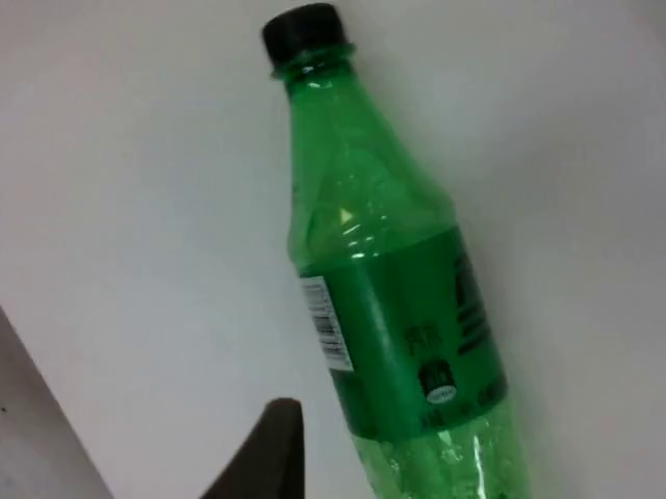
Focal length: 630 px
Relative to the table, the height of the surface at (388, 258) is 5.0 centimeters.
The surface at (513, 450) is 3.0 centimeters above the table.
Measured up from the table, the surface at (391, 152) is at 3.6 centimeters.
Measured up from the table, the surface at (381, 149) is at 3.8 centimeters.
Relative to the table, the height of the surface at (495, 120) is 0.0 centimeters.
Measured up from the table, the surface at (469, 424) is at 4.8 centimeters.
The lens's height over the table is 24.9 centimeters.
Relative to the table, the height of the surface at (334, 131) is 3.9 centimeters.
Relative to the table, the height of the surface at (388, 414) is 4.9 centimeters.
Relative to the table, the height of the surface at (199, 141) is 0.0 centimeters.
